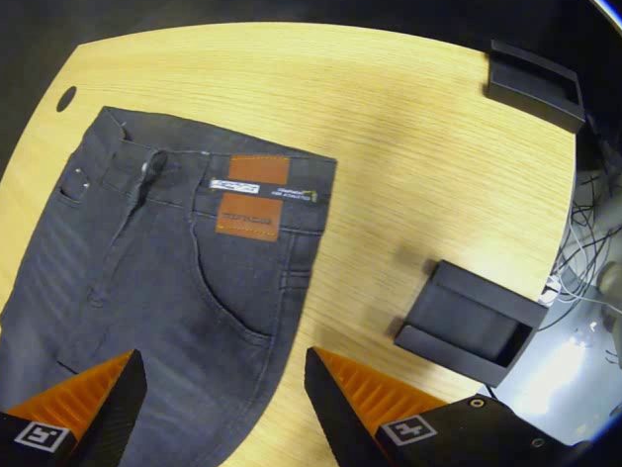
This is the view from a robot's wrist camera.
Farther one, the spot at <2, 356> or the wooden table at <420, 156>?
the spot at <2, 356>

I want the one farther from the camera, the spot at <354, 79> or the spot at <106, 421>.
the spot at <354, 79>

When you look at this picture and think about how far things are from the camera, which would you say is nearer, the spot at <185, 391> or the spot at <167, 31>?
the spot at <185, 391>

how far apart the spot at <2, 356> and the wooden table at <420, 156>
~608 millimeters

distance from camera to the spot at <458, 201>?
~182 millimeters

